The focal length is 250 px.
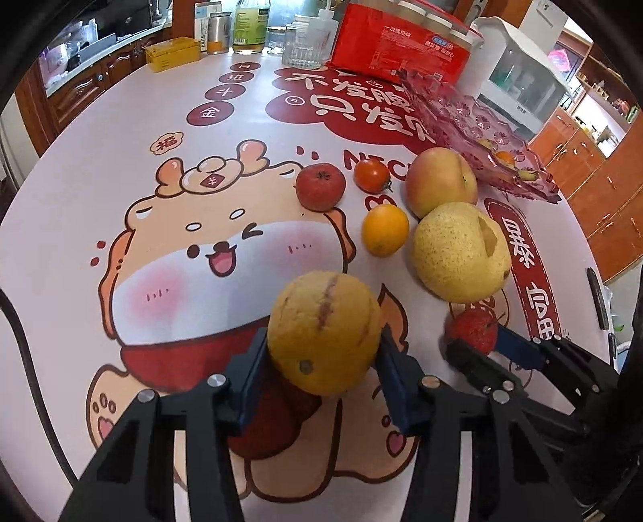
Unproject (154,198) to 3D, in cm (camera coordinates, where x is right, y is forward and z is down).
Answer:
(-12.9, 15.5, -5.8)

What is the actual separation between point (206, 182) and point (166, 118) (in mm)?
146

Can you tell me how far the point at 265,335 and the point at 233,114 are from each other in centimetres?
24.4

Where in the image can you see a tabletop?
(120, 133)

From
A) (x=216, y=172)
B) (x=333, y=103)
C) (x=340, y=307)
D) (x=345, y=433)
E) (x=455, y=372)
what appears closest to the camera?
(x=340, y=307)

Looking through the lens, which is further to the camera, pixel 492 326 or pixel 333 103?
pixel 333 103

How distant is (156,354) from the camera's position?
0.365 ft

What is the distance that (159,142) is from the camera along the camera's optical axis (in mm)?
185

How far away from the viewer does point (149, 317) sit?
11.9 centimetres

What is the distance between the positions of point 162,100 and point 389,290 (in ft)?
1.206

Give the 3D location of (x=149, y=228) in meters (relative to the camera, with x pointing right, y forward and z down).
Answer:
(-0.122, 0.144, -0.031)

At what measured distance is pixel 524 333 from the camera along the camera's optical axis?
0.559 feet

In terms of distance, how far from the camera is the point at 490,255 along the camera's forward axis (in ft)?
0.403

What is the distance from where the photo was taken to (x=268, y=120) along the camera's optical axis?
0.736 ft

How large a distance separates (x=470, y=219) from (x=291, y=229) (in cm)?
11.6

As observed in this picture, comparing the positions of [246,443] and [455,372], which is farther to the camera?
[455,372]

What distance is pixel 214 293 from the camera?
0.135m

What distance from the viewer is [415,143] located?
264 millimetres
